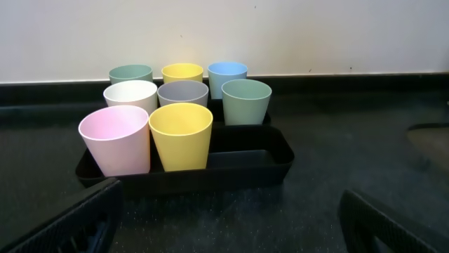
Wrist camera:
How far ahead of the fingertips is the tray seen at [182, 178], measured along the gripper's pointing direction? Around 14.4 cm to go.
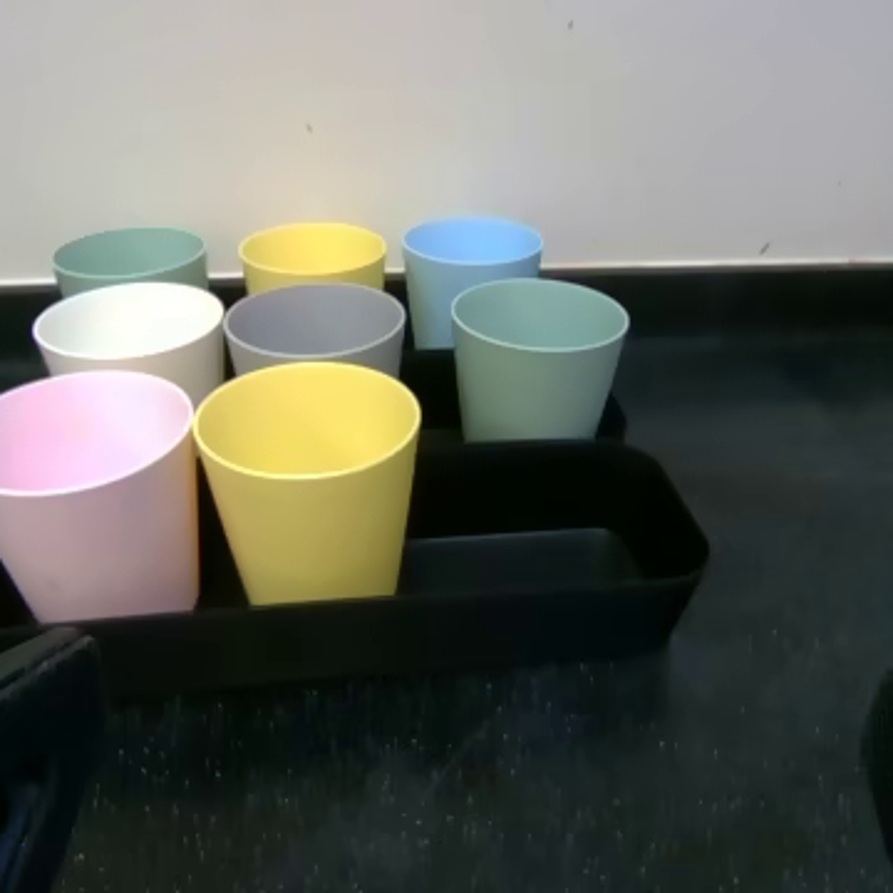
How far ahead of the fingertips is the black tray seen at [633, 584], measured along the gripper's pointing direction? Around 16.2 cm to go.
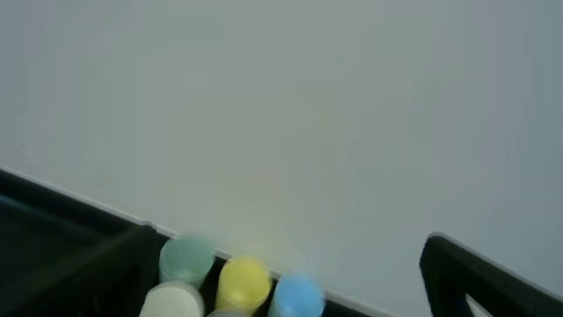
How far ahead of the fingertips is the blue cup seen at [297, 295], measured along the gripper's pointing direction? Around 23.1 cm to go.
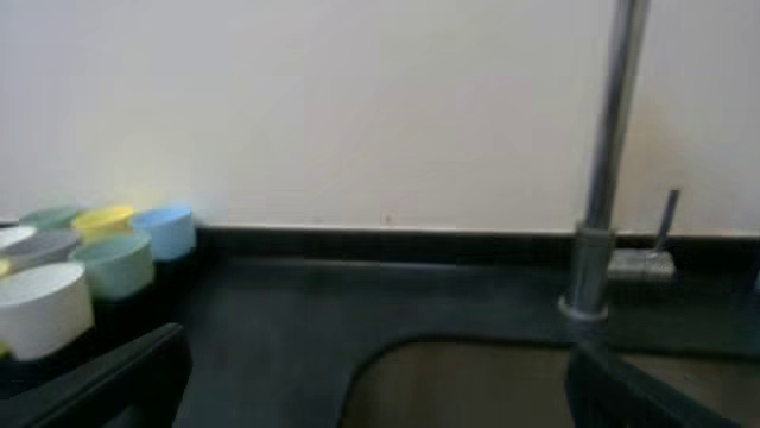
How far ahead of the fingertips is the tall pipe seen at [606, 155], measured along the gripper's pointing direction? Around 27.9 cm to go.
